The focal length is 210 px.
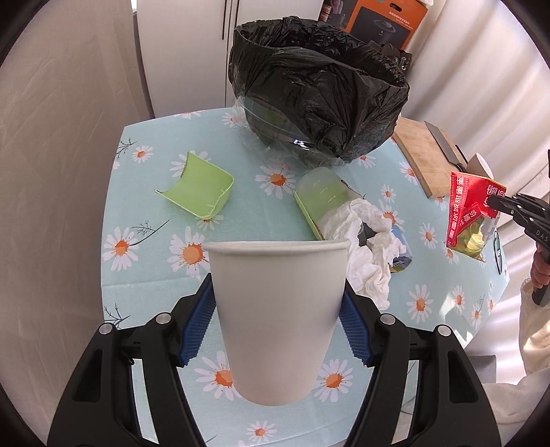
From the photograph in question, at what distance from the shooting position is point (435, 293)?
10.93 inches

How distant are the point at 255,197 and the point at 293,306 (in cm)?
22.8

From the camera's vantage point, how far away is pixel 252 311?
79mm

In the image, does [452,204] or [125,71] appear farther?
[125,71]

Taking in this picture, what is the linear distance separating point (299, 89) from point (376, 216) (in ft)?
0.537

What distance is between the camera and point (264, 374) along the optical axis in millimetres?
82

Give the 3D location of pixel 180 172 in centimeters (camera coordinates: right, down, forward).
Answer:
(-14.0, -7.6, 29.0)

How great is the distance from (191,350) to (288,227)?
0.736ft

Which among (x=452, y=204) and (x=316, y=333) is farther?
(x=452, y=204)

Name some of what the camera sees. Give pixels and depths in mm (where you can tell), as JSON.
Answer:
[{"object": "black bag", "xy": [316, 93], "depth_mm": 160}, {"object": "wrapper", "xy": [473, 213]}, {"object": "daisy-print cloth", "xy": [144, 241], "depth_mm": 239}, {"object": "white paper cup", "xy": [277, 309], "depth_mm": 78}]

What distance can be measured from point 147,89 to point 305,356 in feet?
4.964

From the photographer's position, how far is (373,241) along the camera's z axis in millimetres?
219

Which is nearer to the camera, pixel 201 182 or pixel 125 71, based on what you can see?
pixel 201 182

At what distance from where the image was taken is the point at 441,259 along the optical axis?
0.308m

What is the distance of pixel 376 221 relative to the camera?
9.07 inches

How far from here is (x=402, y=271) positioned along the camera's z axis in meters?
0.284

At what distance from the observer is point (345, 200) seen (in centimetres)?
22.5

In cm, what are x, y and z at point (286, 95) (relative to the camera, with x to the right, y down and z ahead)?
(1.1, -11.8, 17.0)
